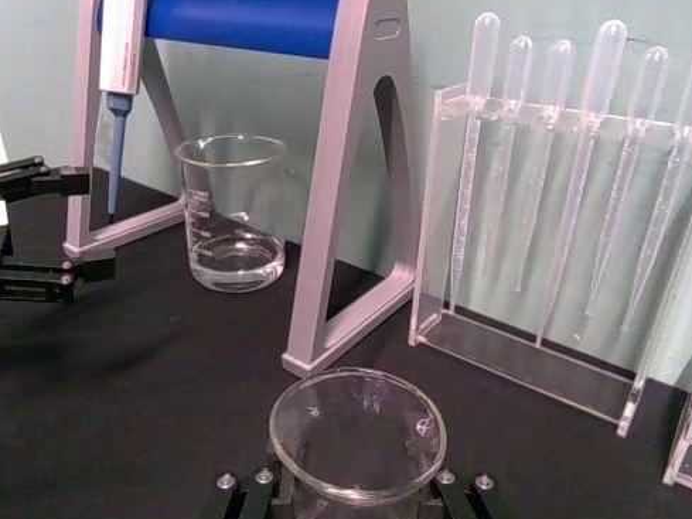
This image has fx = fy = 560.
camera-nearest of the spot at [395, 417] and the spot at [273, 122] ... spot at [395, 417]
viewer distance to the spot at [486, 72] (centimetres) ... 33.3
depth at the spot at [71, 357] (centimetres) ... 38.9
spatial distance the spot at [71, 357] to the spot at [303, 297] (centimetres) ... 17.5
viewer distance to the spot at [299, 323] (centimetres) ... 37.2
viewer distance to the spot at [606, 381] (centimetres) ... 37.9
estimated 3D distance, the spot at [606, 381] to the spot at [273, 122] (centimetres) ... 36.1
